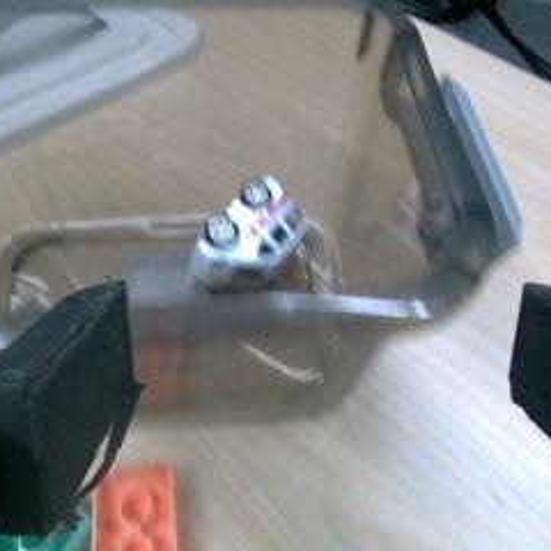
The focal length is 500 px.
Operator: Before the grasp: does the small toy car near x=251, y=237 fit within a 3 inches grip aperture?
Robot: Yes.
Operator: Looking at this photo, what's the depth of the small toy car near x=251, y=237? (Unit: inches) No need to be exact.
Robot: 10 inches.
